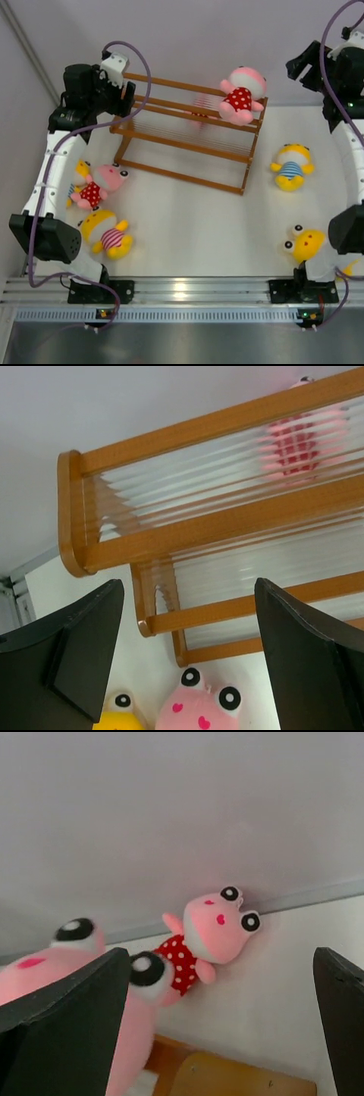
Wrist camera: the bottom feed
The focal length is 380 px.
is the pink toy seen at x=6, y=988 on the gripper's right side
nope

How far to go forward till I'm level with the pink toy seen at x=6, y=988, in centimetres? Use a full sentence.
The approach depth from the fingertips to the pink toy seen at x=6, y=988 is about 1.7 centimetres.

